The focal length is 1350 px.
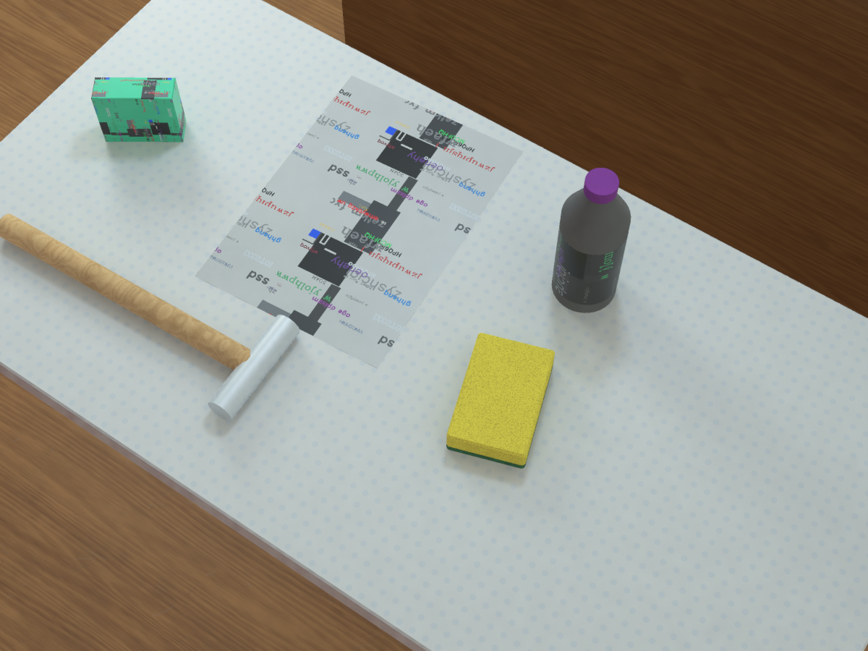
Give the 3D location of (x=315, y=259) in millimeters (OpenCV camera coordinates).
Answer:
(-118, -66, 1341)

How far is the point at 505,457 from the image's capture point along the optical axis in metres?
1.214

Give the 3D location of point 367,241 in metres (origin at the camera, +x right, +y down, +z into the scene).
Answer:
(-0.067, -0.085, 1.352)

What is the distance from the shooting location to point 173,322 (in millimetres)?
1277

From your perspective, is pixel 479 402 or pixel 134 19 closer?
pixel 479 402

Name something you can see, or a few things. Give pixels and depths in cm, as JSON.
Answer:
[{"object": "bottle", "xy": [591, 244], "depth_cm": 120.7}, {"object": "hammer", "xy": [165, 316], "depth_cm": 128.0}]

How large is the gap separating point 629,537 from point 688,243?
323mm

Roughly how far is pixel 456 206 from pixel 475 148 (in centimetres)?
7.7

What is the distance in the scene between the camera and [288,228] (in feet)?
4.462

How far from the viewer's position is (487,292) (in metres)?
1.321

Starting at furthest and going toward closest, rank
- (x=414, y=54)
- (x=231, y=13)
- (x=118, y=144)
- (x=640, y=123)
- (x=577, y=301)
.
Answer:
(x=414, y=54)
(x=640, y=123)
(x=231, y=13)
(x=118, y=144)
(x=577, y=301)

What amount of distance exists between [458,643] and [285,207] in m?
0.484

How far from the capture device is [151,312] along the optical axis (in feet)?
4.211

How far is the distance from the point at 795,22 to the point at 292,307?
63.0 cm

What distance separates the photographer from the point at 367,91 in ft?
4.759

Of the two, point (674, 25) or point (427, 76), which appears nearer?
point (674, 25)

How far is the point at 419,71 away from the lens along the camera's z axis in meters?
1.949

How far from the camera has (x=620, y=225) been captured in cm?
120.6
